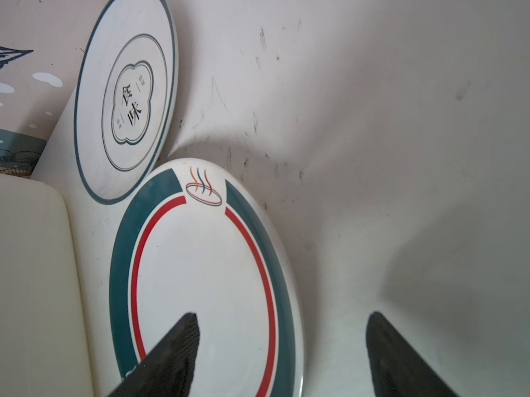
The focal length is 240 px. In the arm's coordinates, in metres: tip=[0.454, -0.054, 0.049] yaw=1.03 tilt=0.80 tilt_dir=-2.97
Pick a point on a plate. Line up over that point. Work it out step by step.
Plate: pixel (199, 256)
Where the gripper would land: (320, 300)
Error right in the image ≈ -0.094 m
Error up in the image ≈ 0.012 m
Image right, in the arm's axes = (cos(yaw), sin(yaw)) = (cos(1.03), sin(1.03)) = (0.515, 0.857)
Image up, in the arm's axes = (-sin(yaw), cos(yaw)) = (-0.857, 0.515)
Move = error right * image right + error up * image up = -0.094 * (0.515, 0.857) + 0.012 * (-0.857, 0.515) = (-0.059, -0.074) m
Target = tip + move = (0.454, -0.054) + (-0.059, -0.074) = (0.395, -0.128) m
Distance to move = sqrt((-0.059)^2 + (-0.074)^2) = 0.095 m
Lined up already (within 0.02 m)? 0.095 >= 0.02, so no
